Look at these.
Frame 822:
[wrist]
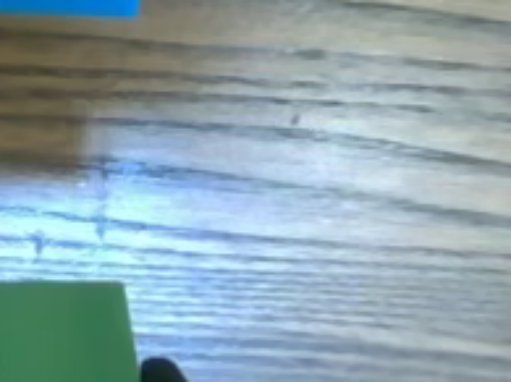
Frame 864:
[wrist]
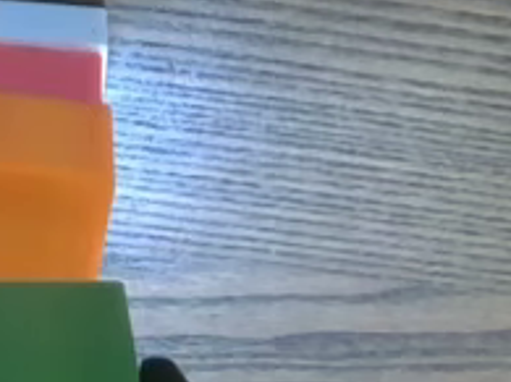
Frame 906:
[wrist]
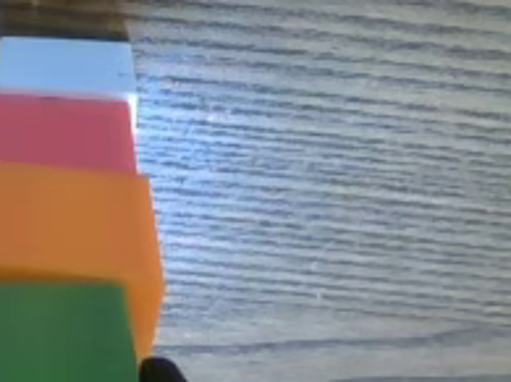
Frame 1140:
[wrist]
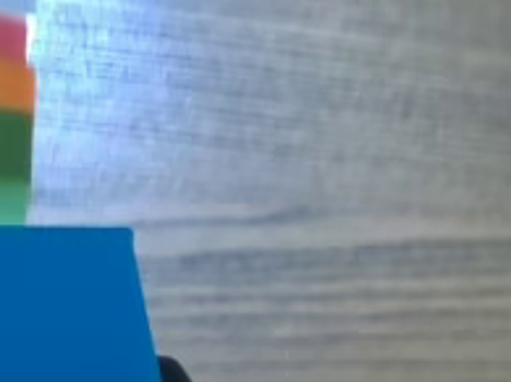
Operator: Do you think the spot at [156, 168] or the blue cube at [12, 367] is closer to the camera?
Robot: the blue cube at [12, 367]
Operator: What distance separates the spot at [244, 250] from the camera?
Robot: 26.5 cm
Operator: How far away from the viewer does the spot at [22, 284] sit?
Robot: 8.9 cm
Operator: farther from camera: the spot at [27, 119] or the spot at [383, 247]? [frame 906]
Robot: the spot at [383, 247]
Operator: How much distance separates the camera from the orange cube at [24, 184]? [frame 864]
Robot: 12.4 cm
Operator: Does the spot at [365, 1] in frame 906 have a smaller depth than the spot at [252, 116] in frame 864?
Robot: yes
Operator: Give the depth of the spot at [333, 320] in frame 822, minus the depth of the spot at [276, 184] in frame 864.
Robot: -4.5 cm
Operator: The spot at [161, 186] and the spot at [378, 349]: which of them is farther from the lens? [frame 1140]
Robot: the spot at [378, 349]
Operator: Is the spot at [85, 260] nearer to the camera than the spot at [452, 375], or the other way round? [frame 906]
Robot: the spot at [85, 260]
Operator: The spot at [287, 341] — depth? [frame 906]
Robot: 20.8 cm
